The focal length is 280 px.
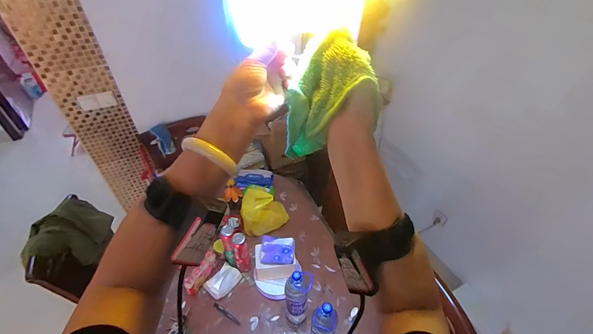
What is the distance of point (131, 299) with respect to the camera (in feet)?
0.855

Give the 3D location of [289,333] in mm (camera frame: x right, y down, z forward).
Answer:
(-25, 638, 1059)

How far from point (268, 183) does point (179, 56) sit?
3.444 feet

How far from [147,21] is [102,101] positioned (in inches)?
20.82

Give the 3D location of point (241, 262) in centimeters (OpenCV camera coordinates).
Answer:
(-23.3, 40.6, 117.2)

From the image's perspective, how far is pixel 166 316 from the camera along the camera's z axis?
105.7 centimetres

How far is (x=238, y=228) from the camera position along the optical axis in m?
1.364

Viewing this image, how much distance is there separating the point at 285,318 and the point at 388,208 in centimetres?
97.3

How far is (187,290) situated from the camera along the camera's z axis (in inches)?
43.55

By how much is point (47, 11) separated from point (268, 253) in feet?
4.606

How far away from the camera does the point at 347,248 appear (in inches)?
10.80

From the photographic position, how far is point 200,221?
0.825 feet

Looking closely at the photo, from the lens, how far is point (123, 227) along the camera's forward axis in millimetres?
281

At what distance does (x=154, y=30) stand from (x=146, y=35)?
2.35 inches

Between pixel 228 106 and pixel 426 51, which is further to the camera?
pixel 426 51

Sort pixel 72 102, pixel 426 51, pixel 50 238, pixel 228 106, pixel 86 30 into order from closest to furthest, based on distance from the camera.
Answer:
pixel 228 106 → pixel 50 238 → pixel 86 30 → pixel 72 102 → pixel 426 51

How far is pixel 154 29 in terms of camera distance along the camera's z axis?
1643 millimetres

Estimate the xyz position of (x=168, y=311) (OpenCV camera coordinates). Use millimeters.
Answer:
(-498, 559, 1067)

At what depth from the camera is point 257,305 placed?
1119 millimetres

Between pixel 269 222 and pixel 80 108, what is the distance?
116.6 centimetres

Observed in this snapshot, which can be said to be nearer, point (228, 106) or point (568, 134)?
point (228, 106)

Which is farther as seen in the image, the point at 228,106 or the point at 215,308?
the point at 215,308

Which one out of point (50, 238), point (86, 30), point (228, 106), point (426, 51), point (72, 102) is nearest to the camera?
point (228, 106)
